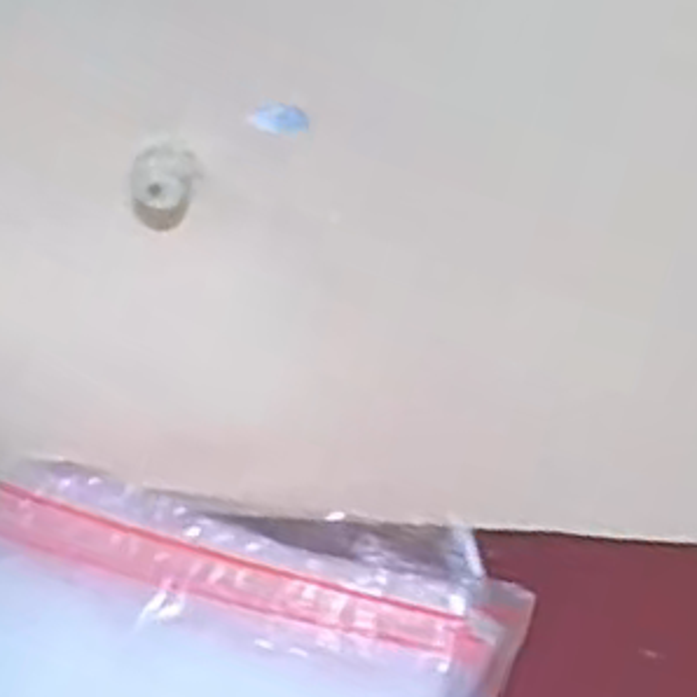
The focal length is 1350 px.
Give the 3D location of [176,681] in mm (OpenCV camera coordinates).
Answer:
(-89, 173, 687)

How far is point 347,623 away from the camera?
70.8 cm

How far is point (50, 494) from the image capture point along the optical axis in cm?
78.4

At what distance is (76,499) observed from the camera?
78.3cm

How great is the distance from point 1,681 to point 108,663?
5.6 cm

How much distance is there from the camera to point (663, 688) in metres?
0.708

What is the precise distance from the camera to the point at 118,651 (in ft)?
2.304

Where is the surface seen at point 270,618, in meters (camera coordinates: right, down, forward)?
(-0.042, 0.145, 0.717)

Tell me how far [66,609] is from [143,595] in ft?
0.141

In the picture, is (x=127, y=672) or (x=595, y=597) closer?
(x=127, y=672)

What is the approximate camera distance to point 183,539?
75.6 cm

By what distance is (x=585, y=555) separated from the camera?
0.797 metres

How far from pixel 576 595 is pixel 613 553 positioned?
0.050m

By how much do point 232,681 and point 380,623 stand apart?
83 mm

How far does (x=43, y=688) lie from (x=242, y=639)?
0.352ft

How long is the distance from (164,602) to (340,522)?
11.9 centimetres

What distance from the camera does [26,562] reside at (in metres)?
0.748

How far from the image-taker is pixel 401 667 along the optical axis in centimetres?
68.9

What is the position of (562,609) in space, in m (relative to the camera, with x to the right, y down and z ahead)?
(0.118, 0.144, 0.745)
